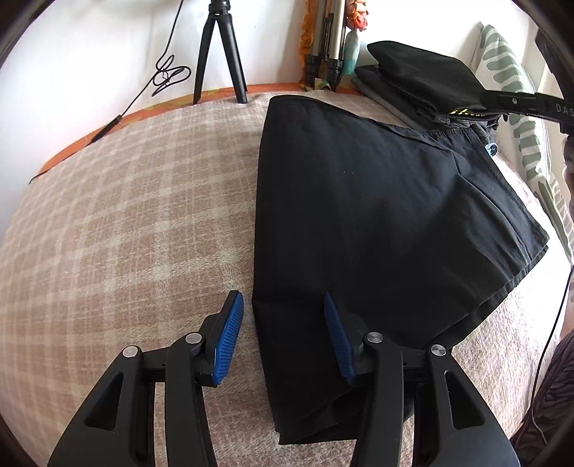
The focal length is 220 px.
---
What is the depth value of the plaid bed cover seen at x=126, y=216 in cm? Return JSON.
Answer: {"estimate_cm": 15.7}
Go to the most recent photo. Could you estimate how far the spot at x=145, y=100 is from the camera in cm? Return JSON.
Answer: {"estimate_cm": 30.5}
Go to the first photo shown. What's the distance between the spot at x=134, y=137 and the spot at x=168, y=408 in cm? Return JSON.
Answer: {"estimate_cm": 32.6}
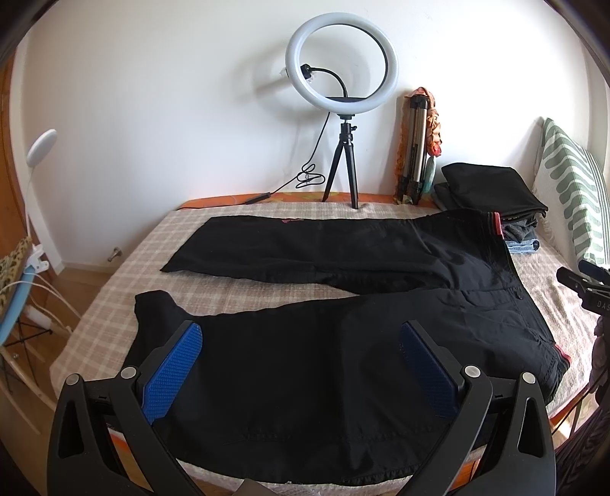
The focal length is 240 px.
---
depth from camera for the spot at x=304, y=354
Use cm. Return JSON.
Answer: {"estimate_cm": 23.6}
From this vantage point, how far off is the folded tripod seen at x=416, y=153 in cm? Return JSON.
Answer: {"estimate_cm": 50.5}
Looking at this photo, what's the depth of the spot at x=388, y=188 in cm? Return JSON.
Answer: {"estimate_cm": 63.3}
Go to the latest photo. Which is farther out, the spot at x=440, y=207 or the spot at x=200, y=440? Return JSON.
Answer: {"estimate": "spot at x=440, y=207"}
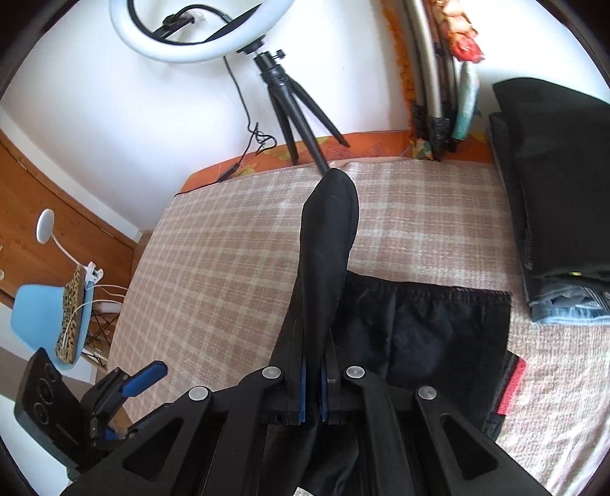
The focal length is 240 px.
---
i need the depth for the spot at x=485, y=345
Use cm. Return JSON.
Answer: {"estimate_cm": 14.4}
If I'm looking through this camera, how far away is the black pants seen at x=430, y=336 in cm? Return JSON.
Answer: {"estimate_cm": 16.8}
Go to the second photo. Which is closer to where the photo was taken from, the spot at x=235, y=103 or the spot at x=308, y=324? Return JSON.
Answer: {"estimate": "spot at x=308, y=324"}
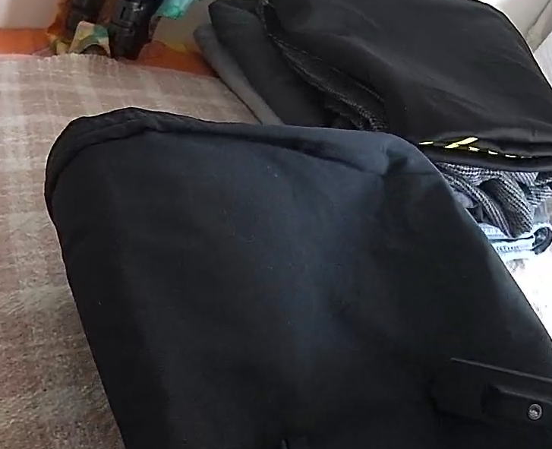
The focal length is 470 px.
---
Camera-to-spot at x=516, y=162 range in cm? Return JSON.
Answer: {"estimate_cm": 25.5}
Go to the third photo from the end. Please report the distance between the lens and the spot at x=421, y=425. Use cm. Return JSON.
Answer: {"estimate_cm": 15.9}
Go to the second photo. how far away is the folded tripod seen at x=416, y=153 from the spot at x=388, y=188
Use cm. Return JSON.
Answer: {"estimate_cm": 14.9}
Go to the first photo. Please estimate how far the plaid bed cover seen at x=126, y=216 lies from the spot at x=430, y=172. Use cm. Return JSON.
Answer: {"estimate_cm": 29.3}
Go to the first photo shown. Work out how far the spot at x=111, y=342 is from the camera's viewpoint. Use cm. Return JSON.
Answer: {"estimate_cm": 10.0}
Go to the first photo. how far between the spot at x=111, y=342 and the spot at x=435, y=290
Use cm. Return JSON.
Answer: {"estimate_cm": 22.0}
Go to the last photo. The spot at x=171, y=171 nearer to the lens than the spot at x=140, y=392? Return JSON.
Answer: {"estimate": false}
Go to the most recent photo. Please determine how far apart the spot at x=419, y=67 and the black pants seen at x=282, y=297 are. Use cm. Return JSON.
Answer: {"estimate_cm": 19.4}
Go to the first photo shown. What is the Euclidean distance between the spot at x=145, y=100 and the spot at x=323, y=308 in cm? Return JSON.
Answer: {"estimate_cm": 46.4}
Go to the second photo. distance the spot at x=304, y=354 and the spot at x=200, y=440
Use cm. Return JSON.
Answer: {"estimate_cm": 14.5}
